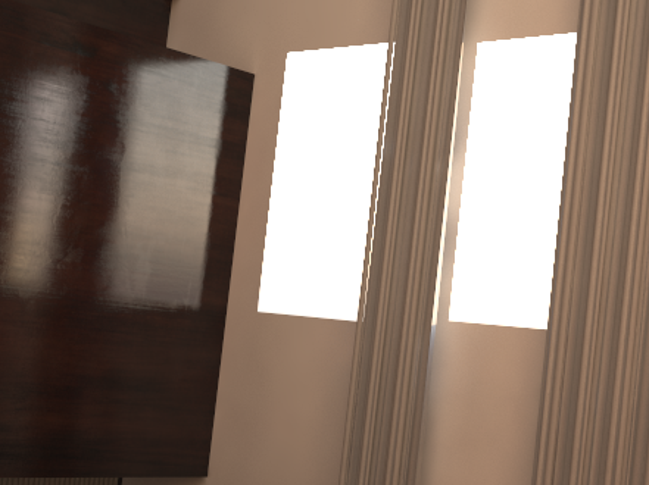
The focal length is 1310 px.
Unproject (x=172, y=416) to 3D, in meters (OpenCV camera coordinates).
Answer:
(-0.64, 0.74, 5.54)

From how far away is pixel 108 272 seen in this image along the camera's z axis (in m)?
5.29

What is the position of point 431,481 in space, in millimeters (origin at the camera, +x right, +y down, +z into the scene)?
(399, 886, 4817)

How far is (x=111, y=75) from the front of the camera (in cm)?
527

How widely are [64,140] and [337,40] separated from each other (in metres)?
1.21

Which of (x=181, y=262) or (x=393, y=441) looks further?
(x=181, y=262)

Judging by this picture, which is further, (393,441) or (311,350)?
(311,350)

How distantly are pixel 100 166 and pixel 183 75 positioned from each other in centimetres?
57

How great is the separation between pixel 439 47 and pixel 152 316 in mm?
1638

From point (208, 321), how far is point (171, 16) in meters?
1.57

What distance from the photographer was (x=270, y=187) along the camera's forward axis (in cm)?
565

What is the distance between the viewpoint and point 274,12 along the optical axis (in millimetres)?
5774

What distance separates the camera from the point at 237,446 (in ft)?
18.3

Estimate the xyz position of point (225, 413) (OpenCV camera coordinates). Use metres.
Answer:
(-0.42, 0.74, 5.66)

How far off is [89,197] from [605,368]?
216 cm

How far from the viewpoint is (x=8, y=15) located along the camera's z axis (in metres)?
4.93

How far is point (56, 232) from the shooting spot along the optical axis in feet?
16.8

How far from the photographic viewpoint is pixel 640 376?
4.21 m

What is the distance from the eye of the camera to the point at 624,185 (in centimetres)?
434

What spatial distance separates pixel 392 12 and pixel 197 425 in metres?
1.95
